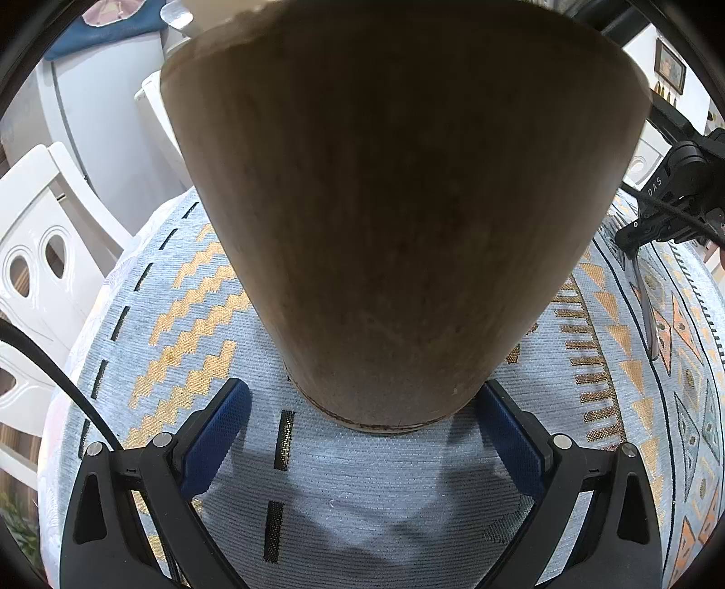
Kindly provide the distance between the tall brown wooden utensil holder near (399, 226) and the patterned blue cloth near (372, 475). 9.5 cm
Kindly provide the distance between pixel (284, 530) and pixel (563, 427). 12.8 cm
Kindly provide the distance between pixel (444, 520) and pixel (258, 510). 7.2 cm
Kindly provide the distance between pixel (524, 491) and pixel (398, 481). 4.8 cm
